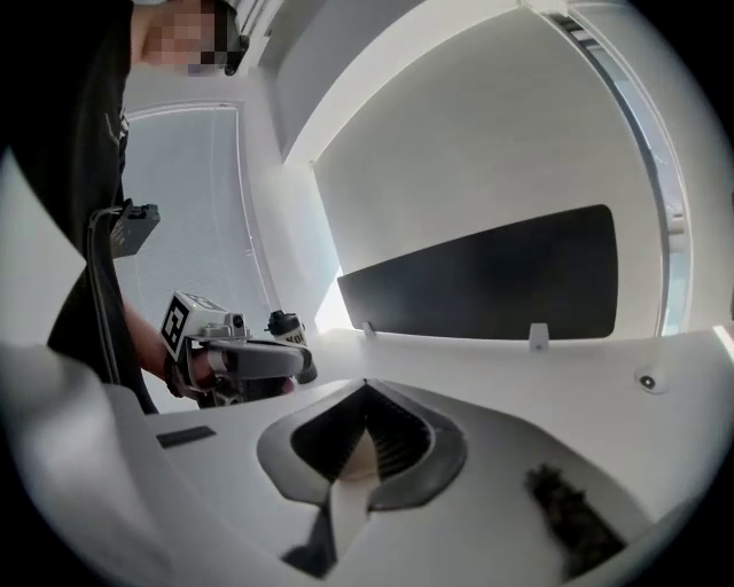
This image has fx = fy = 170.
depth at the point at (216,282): 0.65 meters.
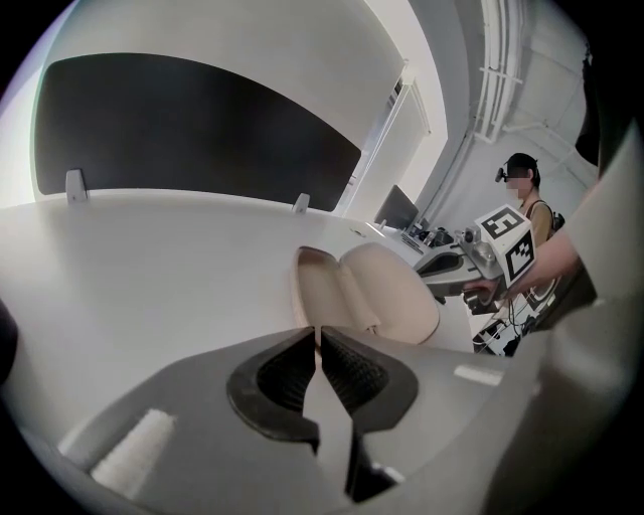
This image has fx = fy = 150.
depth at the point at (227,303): 0.14 meters.
